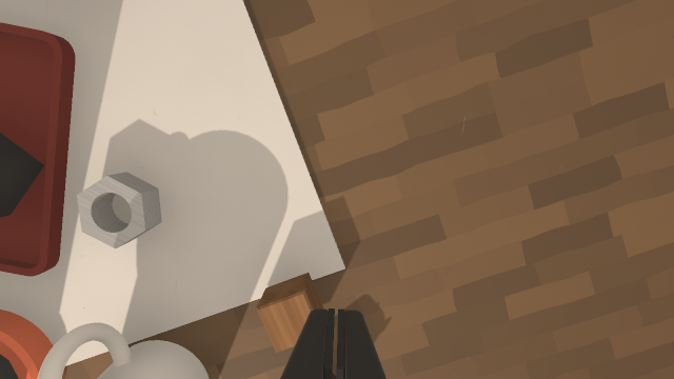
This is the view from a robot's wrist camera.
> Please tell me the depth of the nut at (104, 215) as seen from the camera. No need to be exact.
~9 in.
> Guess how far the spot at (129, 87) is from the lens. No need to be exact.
~9 in.
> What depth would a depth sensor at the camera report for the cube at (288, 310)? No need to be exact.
~8 in.
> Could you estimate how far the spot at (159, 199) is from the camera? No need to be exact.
~9 in.
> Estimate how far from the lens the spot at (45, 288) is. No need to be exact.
~10 in.
